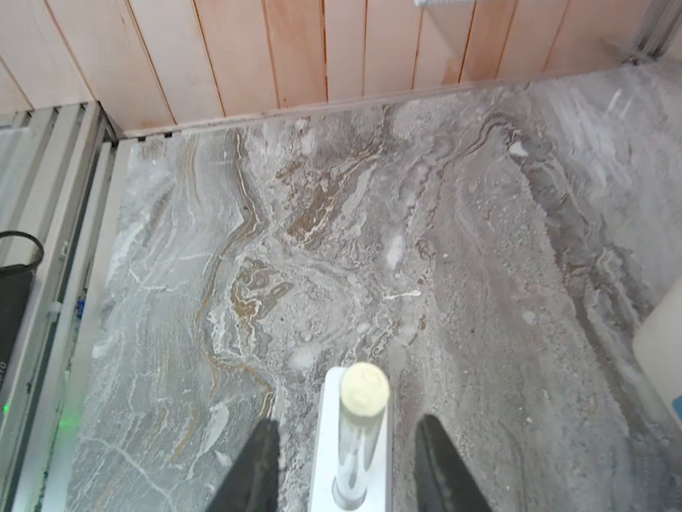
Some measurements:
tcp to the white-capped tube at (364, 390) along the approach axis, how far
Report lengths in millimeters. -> Around 26 mm to go.
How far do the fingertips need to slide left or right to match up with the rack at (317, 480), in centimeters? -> Roughly 1.3 cm to the left for the rack at (317, 480).
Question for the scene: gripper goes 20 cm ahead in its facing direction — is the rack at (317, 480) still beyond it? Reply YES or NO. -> NO
